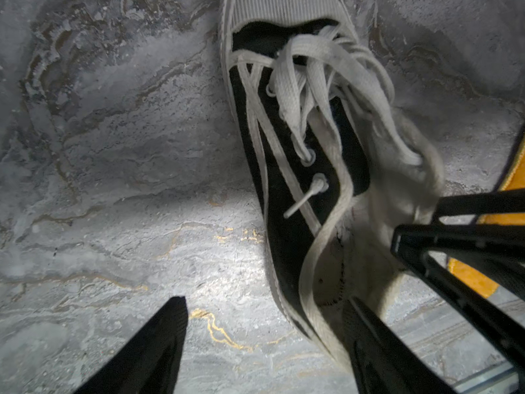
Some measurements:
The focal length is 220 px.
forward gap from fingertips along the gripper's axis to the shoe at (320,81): 7.8 centimetres
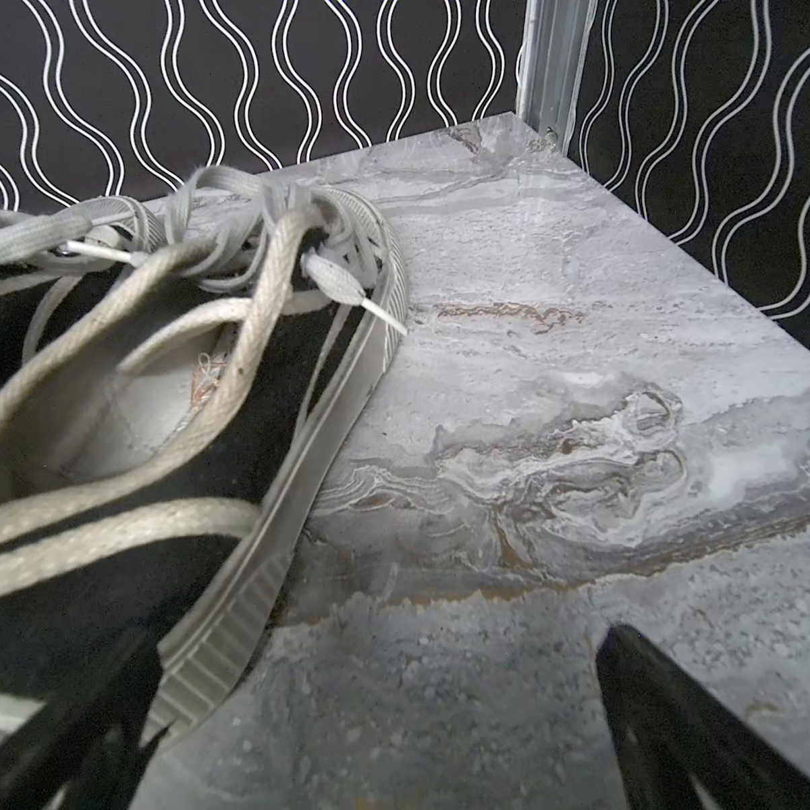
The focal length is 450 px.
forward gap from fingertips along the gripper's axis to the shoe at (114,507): 1.8 centimetres
